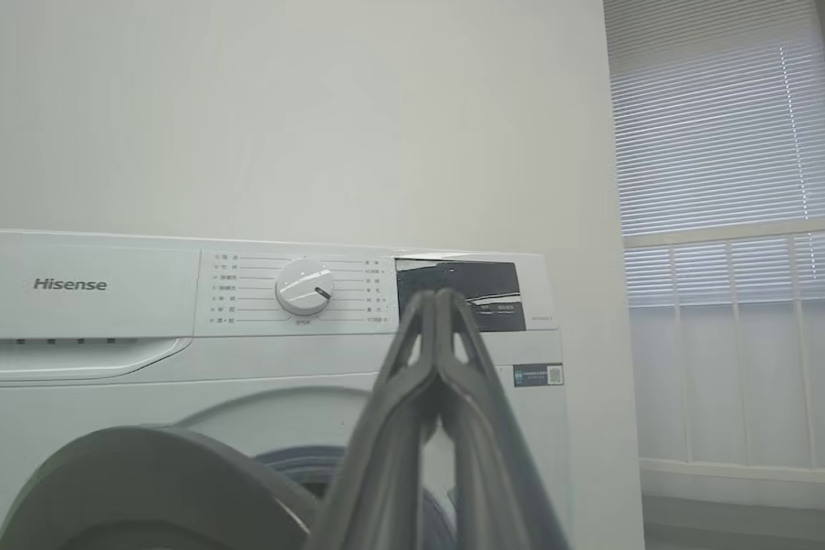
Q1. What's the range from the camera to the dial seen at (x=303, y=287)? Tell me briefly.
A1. Estimated at 448 millimetres.

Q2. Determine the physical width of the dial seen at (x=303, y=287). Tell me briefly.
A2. Somewhere near 56 millimetres.

